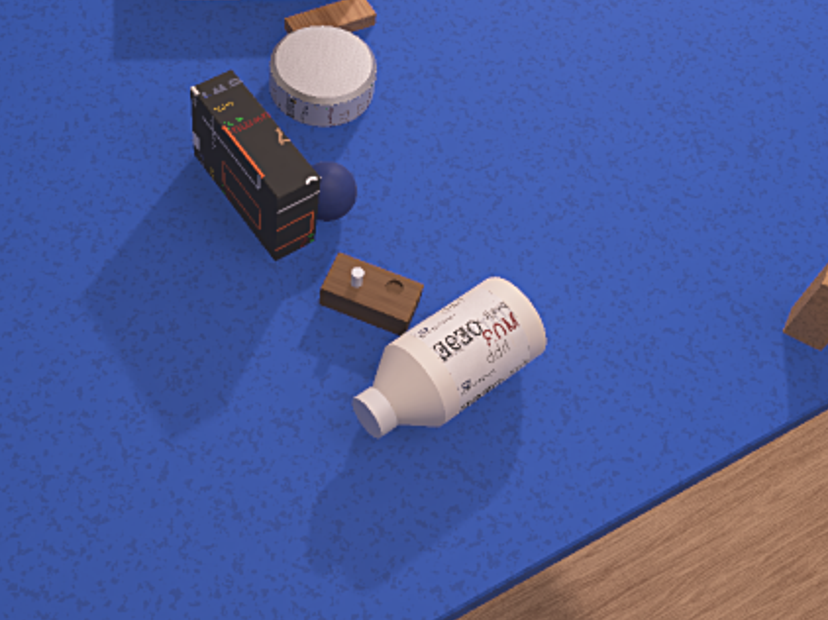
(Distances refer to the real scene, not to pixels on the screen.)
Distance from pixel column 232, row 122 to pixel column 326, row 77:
0.119 metres
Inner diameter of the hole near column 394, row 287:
0.013 metres
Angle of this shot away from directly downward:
31 degrees
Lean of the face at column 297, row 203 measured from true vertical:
0 degrees
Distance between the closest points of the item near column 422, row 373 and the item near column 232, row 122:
0.112 metres
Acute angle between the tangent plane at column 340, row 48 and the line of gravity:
90 degrees
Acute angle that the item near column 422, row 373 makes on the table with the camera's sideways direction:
40 degrees
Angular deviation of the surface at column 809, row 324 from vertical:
0 degrees
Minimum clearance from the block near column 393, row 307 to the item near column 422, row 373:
0.012 metres
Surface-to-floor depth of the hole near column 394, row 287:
0.004 metres
